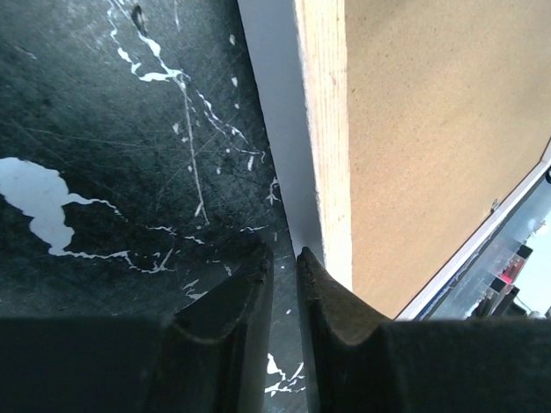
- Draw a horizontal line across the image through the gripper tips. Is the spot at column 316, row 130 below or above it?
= above
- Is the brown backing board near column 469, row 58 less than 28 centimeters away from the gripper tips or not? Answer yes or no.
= yes
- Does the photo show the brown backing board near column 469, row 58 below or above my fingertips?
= above
